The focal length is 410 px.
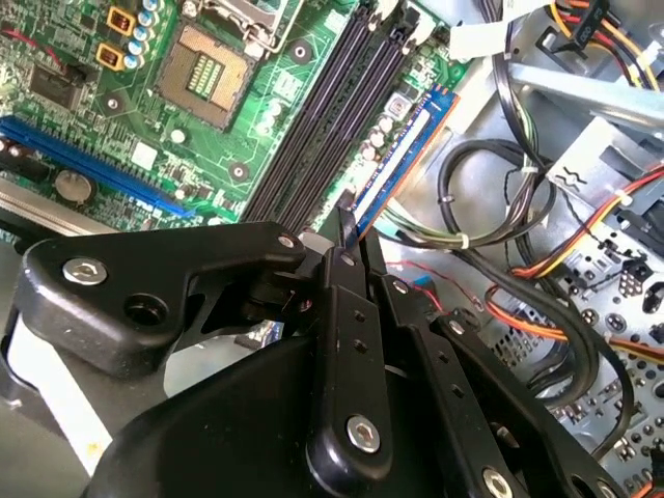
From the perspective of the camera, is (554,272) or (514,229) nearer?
(514,229)

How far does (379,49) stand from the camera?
0.678 feet

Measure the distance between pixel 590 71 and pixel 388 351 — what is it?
0.213m

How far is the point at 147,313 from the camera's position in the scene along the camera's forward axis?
0.071 meters

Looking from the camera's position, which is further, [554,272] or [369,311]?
[554,272]

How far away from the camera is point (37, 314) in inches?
2.52

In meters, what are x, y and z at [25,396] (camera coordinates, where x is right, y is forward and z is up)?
(-0.055, 0.073, -0.027)

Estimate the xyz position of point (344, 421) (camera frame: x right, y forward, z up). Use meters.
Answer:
(0.002, 0.063, -0.027)

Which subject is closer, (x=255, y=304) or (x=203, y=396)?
(x=203, y=396)

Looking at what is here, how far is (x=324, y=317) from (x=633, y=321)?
228 millimetres

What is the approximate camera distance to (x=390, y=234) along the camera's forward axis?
249 millimetres

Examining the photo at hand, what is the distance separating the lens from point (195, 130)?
0.230 metres

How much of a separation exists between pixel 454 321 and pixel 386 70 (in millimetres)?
147

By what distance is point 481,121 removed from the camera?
9.55 inches

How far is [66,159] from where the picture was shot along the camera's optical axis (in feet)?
0.758

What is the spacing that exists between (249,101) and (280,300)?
14.8cm

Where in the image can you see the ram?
(399, 156)

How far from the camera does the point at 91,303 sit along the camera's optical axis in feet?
0.209
